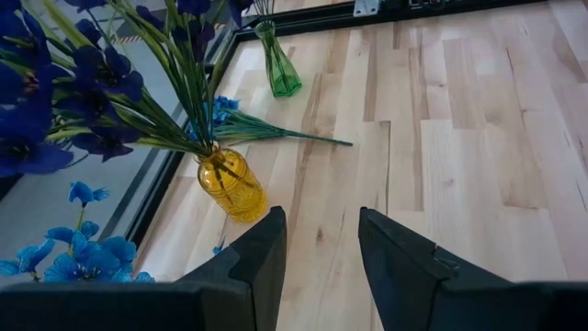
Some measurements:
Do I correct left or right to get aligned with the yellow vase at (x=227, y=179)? Left, as far as I can tell.
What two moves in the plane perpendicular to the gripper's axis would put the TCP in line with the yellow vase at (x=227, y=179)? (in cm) Move 9.7 centimetres to the left and 8.4 centimetres down.
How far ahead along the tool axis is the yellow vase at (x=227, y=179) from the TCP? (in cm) I'd say 24.5 centimetres.
